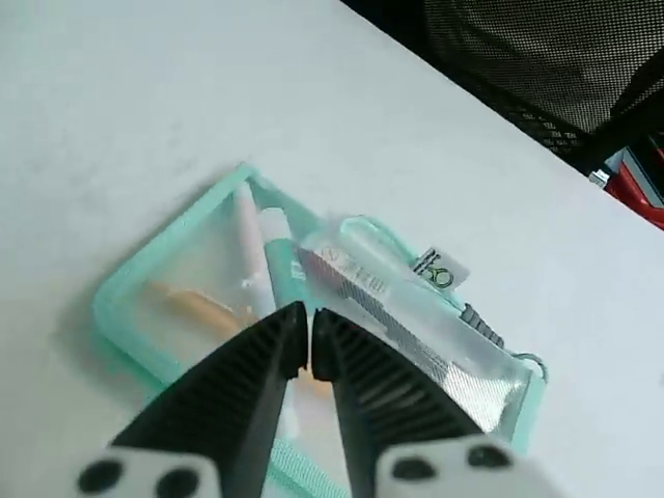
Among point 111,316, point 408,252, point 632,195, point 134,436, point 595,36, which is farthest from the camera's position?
point 632,195

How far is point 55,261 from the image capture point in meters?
0.216

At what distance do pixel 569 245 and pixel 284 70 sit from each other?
26.2cm

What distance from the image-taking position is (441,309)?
0.278m

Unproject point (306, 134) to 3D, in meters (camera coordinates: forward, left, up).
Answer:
(0.326, 0.027, 0.080)

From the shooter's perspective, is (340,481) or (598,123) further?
(598,123)

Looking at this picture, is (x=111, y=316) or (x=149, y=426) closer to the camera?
(x=149, y=426)

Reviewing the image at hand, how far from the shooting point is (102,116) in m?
0.268

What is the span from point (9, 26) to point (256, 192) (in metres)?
0.177

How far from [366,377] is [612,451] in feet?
0.848

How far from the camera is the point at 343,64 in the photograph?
1.273 feet

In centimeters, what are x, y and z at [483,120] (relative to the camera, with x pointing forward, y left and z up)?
(42.6, -12.6, 11.7)

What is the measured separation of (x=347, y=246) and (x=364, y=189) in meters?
0.055

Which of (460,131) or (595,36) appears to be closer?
(460,131)

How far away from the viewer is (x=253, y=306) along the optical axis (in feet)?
0.801

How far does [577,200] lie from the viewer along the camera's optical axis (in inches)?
16.35

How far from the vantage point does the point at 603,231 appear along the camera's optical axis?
406mm

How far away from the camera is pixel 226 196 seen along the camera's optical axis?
272 mm

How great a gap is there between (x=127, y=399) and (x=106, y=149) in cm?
13.7

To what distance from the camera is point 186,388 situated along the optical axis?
98mm

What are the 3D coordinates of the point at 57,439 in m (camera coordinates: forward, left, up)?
(0.182, 0.111, -0.074)

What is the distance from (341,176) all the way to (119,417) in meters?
0.193

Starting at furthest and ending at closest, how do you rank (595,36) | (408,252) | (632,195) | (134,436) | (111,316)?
1. (632,195)
2. (595,36)
3. (408,252)
4. (111,316)
5. (134,436)
